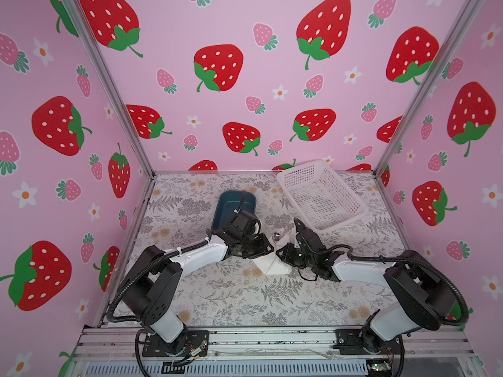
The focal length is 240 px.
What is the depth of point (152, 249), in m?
0.493
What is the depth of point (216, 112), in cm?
103.0
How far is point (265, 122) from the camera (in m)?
1.067
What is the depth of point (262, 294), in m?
0.857
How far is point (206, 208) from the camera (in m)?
1.103
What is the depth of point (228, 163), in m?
1.249
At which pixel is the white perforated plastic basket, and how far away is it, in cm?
(322, 201), 112.3 cm
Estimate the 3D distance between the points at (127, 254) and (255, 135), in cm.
75.8
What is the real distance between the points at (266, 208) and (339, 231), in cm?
33.3
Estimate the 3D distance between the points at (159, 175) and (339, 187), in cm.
89.0
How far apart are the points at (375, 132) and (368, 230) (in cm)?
45.7
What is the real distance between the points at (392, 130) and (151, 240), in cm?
117.5
